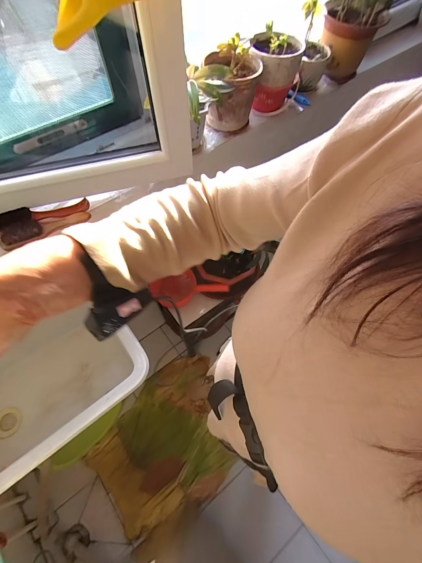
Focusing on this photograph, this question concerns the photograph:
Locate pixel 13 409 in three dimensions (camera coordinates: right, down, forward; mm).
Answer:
(-622, 402, 846)

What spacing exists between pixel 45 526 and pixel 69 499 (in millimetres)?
112

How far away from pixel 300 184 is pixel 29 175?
25.22 inches

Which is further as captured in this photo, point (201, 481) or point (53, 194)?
point (201, 481)

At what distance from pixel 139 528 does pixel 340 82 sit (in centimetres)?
196.5

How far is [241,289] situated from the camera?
3.563ft

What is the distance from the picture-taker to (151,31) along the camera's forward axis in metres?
0.447

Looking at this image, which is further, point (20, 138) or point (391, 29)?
point (391, 29)

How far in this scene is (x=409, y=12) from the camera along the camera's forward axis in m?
1.191

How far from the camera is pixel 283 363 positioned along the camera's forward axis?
25.3 cm

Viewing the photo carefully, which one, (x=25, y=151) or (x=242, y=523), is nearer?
(x=25, y=151)

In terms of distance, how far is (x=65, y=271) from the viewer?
244mm

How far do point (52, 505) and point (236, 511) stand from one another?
0.811m

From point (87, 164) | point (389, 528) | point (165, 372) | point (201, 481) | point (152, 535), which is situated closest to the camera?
point (389, 528)

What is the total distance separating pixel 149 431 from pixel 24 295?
52.06 inches

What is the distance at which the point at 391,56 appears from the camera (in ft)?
3.831

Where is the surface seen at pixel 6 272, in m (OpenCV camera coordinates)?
(-0.168, -0.007, 0.221)

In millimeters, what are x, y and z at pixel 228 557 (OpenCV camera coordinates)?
(75, 1150, 1119)

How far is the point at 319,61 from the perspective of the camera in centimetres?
86.6

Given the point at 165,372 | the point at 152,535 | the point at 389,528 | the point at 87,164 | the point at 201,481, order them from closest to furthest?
the point at 389,528, the point at 87,164, the point at 152,535, the point at 201,481, the point at 165,372

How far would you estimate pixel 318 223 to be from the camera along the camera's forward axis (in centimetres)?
21.4

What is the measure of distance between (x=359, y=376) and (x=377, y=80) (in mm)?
1461

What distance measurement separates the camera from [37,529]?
1.115 m
